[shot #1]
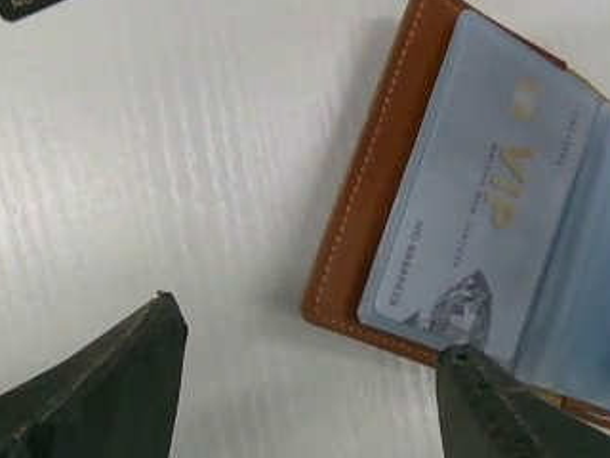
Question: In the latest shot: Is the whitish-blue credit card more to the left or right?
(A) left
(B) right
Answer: B

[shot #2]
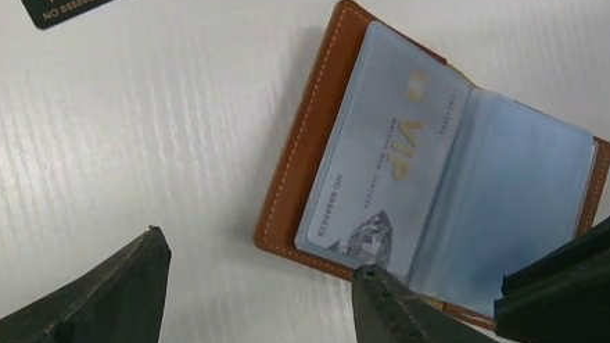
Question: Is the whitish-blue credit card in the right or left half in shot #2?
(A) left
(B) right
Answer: B

